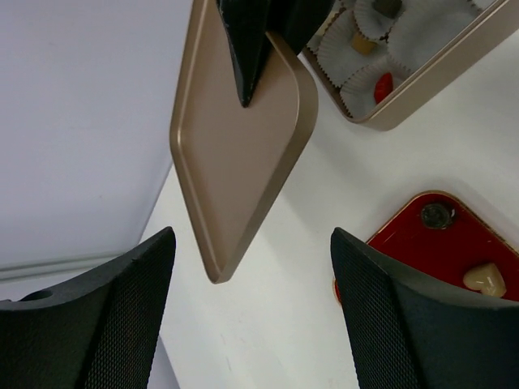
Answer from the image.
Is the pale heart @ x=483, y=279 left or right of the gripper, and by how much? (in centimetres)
right by 18.8
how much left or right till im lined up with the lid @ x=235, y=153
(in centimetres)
left by 1.3
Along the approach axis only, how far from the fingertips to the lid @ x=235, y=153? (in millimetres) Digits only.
85
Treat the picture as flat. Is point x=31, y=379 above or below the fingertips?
below
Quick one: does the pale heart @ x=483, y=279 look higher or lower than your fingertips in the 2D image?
lower
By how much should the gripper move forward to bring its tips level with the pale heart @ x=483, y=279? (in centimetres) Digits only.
3.0
